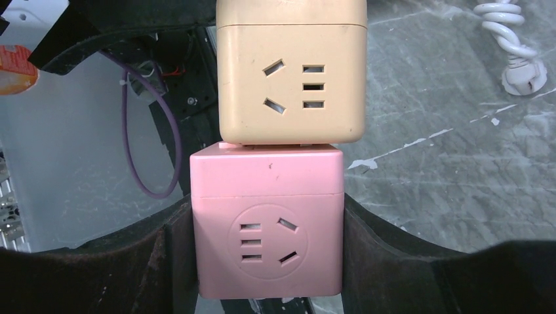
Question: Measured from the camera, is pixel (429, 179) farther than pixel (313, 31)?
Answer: Yep

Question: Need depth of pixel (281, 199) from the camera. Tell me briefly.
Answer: It's 106 mm away.

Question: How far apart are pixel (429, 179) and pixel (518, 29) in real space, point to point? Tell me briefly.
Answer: ~167 mm

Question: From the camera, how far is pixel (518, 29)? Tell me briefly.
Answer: Its depth is about 271 mm.

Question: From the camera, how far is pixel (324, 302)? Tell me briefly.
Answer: It's roughly 342 mm from the lens.

